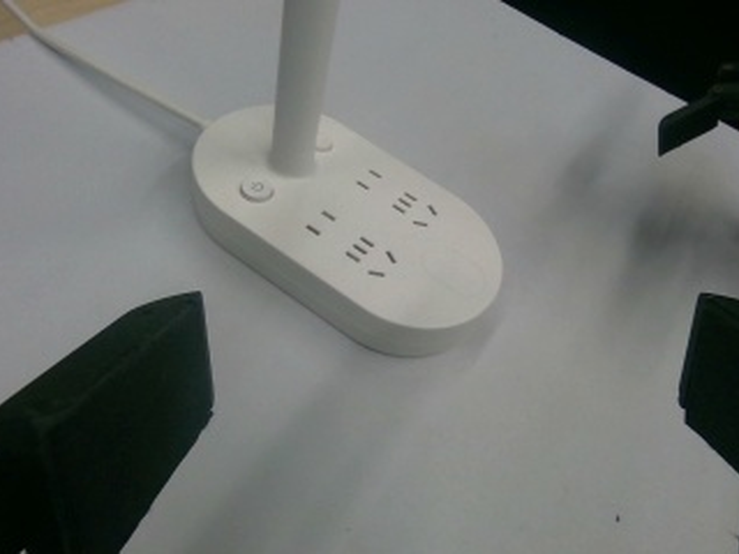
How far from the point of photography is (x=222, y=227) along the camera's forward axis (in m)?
0.255

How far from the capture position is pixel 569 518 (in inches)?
8.86

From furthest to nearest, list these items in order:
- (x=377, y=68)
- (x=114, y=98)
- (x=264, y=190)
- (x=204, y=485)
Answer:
(x=377, y=68)
(x=114, y=98)
(x=264, y=190)
(x=204, y=485)

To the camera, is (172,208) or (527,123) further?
(527,123)

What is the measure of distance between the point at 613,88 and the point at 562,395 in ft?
1.114

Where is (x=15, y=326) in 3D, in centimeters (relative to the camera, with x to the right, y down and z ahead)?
(-15.3, 2.1, 22.4)

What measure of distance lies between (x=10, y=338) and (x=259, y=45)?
264mm

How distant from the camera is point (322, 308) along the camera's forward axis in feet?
0.820

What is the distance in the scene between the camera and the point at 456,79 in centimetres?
41.0

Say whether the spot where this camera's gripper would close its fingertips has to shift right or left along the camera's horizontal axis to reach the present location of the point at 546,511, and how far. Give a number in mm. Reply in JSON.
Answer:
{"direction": "right", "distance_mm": 65}

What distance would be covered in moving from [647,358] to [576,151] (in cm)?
18.2

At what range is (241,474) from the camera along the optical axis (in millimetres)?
209

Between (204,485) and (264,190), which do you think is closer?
(204,485)

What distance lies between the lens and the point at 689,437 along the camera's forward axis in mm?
263

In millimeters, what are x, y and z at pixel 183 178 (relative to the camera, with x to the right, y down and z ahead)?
(-105, -56, 290)

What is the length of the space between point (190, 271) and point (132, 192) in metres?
0.060

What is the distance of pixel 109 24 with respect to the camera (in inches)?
13.99

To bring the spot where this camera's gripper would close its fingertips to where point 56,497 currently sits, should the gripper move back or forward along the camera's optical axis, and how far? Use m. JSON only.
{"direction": "back", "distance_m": 0.054}

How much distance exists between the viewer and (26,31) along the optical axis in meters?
0.365

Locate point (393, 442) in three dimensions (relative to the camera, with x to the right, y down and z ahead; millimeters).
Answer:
(11, 76, 229)

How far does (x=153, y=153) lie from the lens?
0.973 ft

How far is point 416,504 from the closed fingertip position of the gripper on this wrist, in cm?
13.8

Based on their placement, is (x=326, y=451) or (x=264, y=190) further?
(x=264, y=190)

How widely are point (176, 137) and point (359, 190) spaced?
0.121m

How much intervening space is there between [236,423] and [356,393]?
0.182ft

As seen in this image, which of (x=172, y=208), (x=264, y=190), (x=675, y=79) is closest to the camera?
(x=264, y=190)

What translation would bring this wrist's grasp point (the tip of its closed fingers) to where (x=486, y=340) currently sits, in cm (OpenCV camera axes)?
(4.8, 2.7, 15.9)
